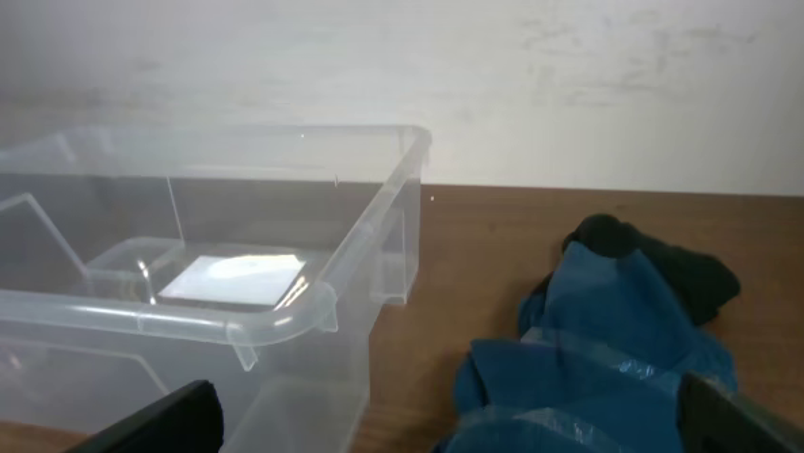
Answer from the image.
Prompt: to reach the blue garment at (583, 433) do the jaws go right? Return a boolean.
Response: true

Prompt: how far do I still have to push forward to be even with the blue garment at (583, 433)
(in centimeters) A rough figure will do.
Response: 7

